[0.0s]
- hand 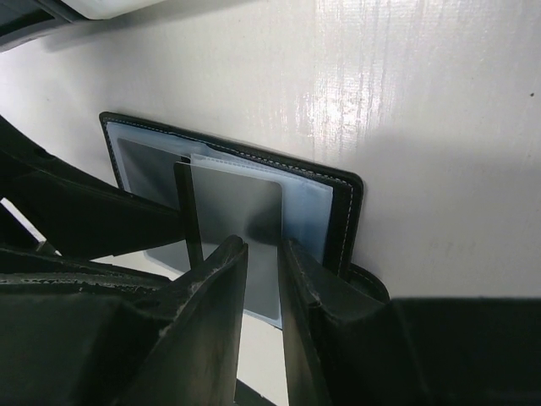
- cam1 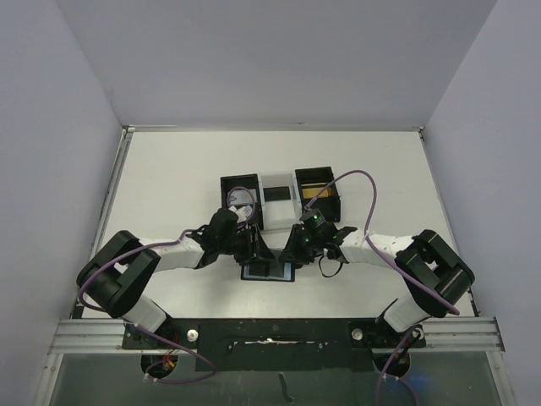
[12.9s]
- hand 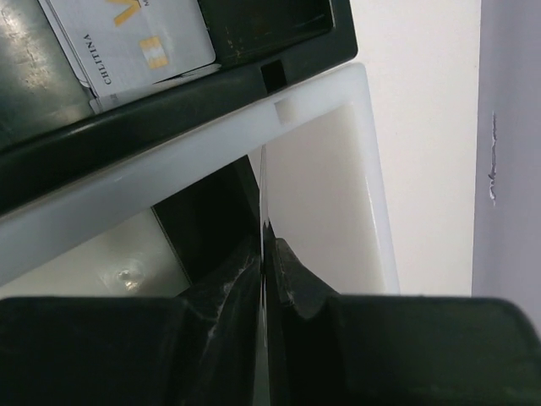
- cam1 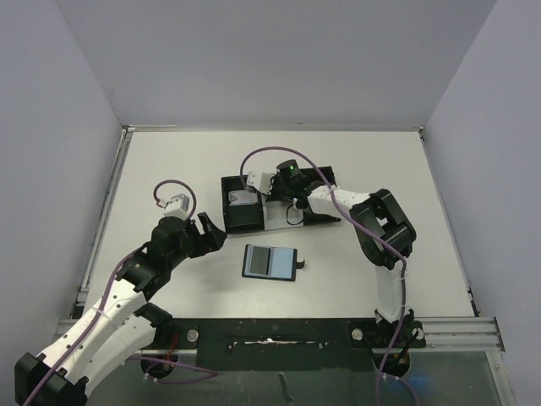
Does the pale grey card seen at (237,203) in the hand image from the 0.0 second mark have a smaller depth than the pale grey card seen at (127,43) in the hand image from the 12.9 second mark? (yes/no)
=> No
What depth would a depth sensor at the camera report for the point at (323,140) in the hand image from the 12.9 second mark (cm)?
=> 11.8
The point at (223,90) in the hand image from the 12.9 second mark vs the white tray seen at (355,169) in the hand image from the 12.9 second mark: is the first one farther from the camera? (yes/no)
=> No
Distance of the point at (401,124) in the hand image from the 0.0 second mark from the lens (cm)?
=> 10.5
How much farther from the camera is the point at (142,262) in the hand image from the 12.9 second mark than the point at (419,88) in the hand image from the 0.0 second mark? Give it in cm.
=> 5.6
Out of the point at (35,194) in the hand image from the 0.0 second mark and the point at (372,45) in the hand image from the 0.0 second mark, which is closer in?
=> point at (372,45) in the hand image from the 0.0 second mark
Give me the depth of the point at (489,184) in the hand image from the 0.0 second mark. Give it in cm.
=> 9.8
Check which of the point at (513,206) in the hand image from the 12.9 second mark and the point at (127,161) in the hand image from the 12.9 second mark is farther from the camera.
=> point at (513,206) in the hand image from the 12.9 second mark
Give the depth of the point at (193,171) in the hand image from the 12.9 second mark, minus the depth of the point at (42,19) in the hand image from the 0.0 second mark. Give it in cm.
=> -5.5
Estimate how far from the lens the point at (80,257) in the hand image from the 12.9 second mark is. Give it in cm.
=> 13.7
